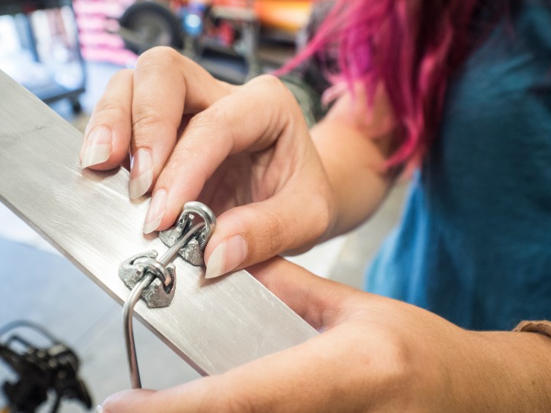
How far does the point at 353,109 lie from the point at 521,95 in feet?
0.71

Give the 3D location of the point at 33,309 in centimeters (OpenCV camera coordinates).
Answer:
(-75, 32, 120)

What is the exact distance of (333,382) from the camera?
0.23 meters

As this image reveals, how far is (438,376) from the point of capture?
0.85ft

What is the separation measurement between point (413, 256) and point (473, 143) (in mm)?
230

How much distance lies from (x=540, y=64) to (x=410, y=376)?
1.60ft

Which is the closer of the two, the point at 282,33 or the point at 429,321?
the point at 429,321

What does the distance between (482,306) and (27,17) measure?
8.48 ft

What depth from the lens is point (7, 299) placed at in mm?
1207

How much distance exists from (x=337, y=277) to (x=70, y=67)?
241cm

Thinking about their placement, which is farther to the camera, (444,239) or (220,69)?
(220,69)

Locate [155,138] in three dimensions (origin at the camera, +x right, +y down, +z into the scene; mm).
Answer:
(-94, -53, 313)

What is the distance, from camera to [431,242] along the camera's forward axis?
2.14 feet

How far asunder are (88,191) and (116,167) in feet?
0.10

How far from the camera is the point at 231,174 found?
1.44 ft

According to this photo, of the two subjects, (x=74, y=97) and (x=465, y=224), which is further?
(x=74, y=97)

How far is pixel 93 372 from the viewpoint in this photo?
1.08 meters

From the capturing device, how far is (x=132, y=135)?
320 mm

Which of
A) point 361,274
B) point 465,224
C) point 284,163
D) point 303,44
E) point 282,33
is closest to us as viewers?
point 284,163

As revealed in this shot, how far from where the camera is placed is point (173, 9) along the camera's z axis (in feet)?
8.05

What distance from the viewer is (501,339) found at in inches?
12.5

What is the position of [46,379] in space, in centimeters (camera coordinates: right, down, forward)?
(-34, 26, 58)

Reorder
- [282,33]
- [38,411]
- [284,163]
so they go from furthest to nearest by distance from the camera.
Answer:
[282,33]
[38,411]
[284,163]
